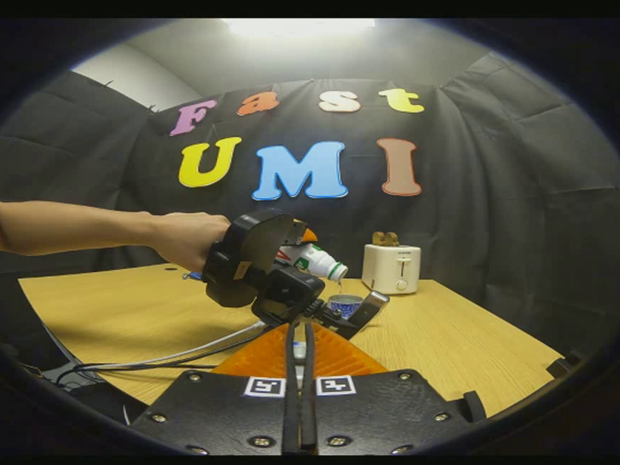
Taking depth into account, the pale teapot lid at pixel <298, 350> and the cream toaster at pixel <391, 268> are 49.6cm apart.
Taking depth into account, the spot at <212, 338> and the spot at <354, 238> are 61.0cm apart.
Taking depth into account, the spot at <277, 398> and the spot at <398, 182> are 84.9cm apart.
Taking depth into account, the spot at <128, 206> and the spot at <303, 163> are 83.3cm apart.
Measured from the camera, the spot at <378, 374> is 6.5cm away.
